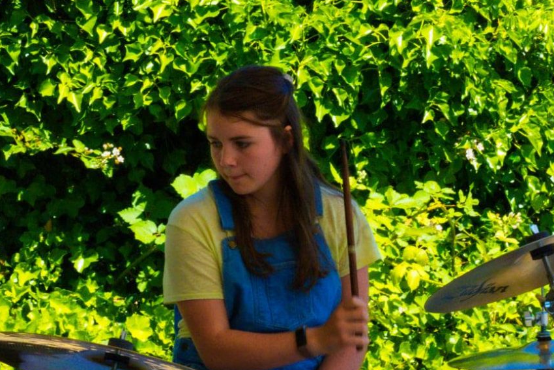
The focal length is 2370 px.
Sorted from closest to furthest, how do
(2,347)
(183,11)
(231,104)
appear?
(2,347) → (231,104) → (183,11)

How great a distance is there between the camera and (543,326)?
6.51 metres

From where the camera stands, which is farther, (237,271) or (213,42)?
(213,42)

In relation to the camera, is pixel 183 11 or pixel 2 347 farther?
pixel 183 11

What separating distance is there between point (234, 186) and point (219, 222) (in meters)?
0.16

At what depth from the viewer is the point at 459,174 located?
1063 cm

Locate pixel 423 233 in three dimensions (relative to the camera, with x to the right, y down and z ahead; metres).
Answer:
(0.59, 0.20, 9.61)

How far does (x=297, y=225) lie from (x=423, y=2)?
11.6ft

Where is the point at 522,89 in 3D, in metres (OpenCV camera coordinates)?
(1.07, -0.42, 10.35)

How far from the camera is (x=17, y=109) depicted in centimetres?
980

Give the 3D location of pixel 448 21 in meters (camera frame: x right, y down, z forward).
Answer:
(0.69, -0.65, 9.49)

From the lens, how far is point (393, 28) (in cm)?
963

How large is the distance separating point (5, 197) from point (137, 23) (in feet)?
3.80

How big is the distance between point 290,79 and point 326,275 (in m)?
0.53

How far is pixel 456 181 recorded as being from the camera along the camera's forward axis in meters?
10.7

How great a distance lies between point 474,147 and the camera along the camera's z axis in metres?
10.1

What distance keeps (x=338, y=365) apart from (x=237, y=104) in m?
0.75

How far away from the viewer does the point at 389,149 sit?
1012 centimetres

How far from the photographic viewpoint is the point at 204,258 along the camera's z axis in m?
5.98

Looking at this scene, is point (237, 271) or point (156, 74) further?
point (156, 74)

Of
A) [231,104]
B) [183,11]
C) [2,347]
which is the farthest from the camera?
[183,11]

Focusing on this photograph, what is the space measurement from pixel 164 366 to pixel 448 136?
18.2 ft

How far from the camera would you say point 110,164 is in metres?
9.71
